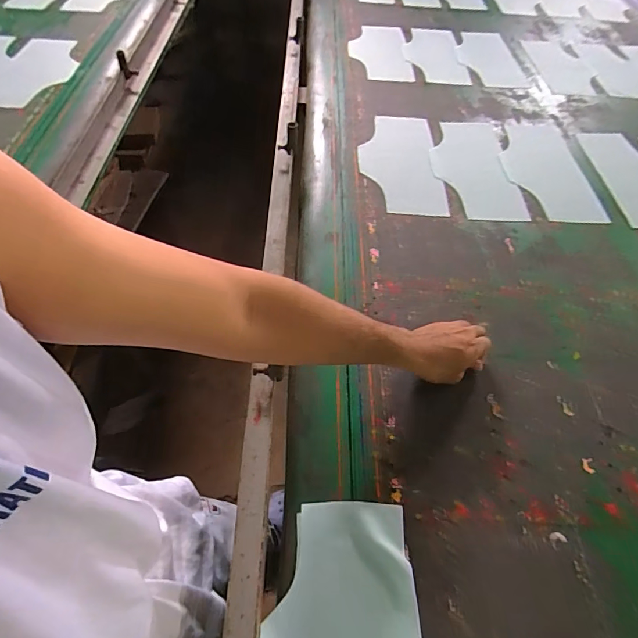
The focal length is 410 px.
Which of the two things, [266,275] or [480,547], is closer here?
[266,275]

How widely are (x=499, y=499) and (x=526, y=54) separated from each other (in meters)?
1.17

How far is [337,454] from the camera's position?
0.52 m

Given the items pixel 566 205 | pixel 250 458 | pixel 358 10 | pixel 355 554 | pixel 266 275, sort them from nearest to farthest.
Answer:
1. pixel 266 275
2. pixel 355 554
3. pixel 250 458
4. pixel 566 205
5. pixel 358 10

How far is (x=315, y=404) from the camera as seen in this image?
54.9cm

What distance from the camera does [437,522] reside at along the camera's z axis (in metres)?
0.47

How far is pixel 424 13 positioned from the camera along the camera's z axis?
4.128ft

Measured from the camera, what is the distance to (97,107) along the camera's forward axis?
35.36 inches

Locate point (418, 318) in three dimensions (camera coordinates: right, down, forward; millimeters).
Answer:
(155, 0, 635)

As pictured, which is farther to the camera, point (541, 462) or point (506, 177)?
point (506, 177)

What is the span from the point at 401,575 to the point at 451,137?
823 mm

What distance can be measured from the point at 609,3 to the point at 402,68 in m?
0.84

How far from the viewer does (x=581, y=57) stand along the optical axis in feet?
3.69

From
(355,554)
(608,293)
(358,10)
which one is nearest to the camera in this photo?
(355,554)

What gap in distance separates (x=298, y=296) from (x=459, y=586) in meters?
0.36

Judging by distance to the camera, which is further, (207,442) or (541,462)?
(207,442)

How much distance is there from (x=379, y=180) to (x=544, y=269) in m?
0.34

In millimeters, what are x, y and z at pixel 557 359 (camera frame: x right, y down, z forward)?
(351, 60, 601)

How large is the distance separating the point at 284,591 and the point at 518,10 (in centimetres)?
168.0

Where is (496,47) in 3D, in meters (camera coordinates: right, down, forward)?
(0.486, -0.743, 1.116)

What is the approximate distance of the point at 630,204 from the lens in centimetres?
84.0

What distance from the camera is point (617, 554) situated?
46.4 cm

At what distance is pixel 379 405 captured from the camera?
0.56 metres
